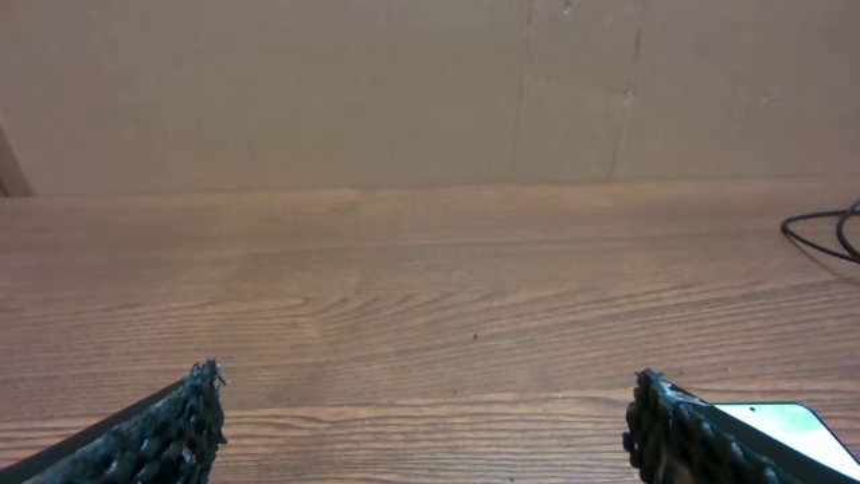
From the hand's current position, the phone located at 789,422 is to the right.
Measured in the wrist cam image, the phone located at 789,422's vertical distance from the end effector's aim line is 15.0 centimetres down.
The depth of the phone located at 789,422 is 27.3 centimetres.
